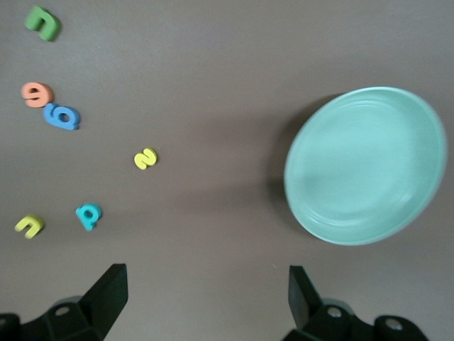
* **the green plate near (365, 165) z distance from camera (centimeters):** 35
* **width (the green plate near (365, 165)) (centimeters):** 20
